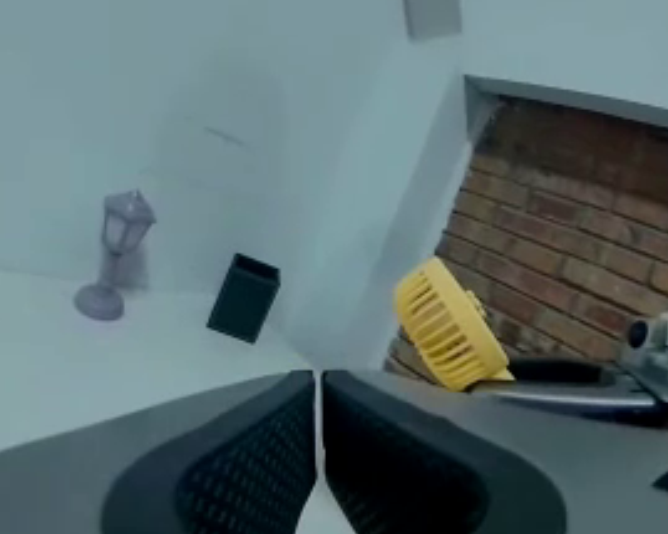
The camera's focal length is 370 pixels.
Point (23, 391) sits 31 cm from the camera.
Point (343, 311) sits 87 cm from the camera.
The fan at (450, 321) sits 19 cm from the camera.
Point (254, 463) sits 8 cm from the camera.
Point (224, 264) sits 73 cm from the camera.
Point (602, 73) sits 58 cm from the camera.
